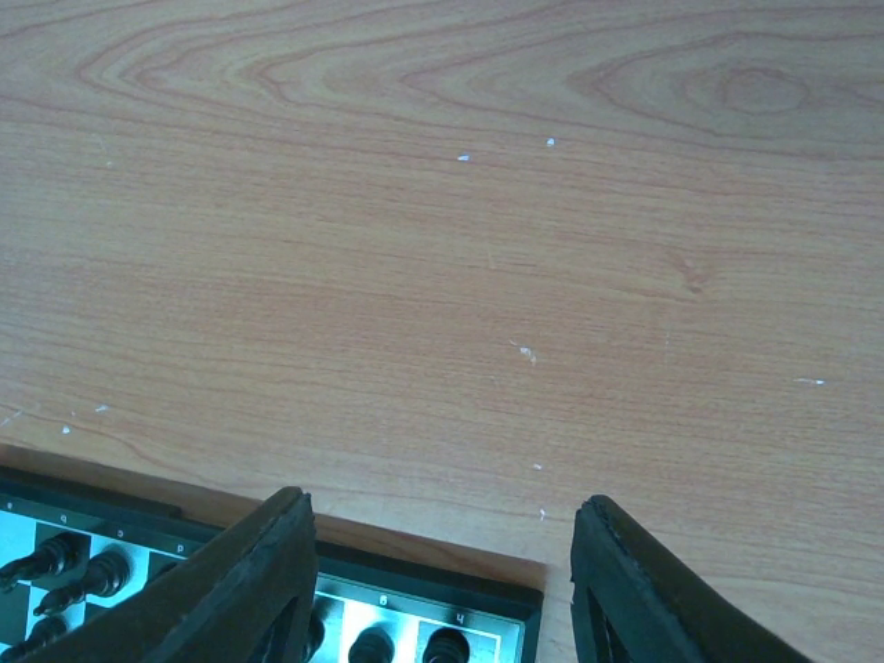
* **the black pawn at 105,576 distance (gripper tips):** 0.218 meters
